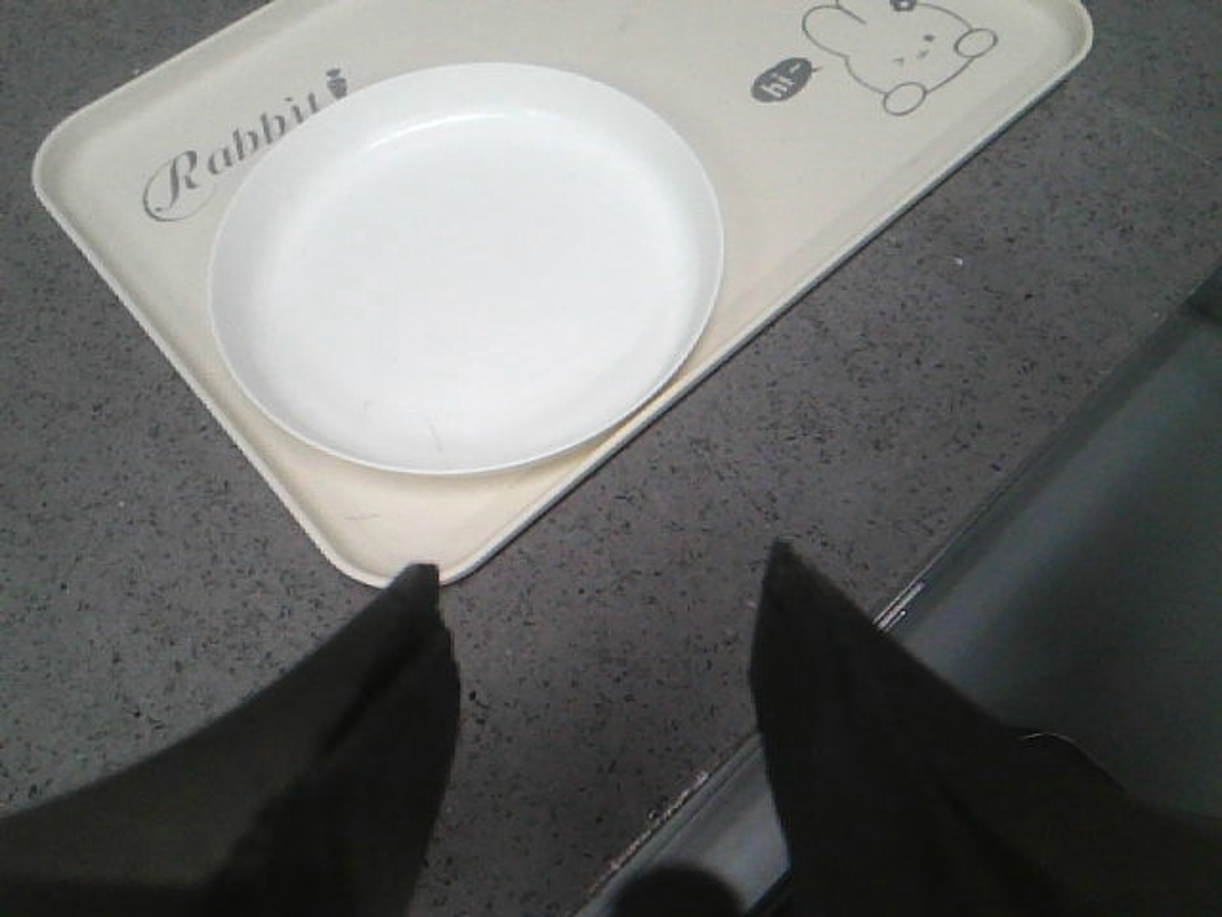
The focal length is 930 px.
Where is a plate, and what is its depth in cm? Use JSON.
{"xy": [470, 256], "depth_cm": 35.5}
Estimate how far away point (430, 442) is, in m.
0.32
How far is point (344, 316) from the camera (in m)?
0.34
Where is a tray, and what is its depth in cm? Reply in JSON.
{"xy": [113, 184], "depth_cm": 38.2}
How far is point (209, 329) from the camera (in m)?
0.35
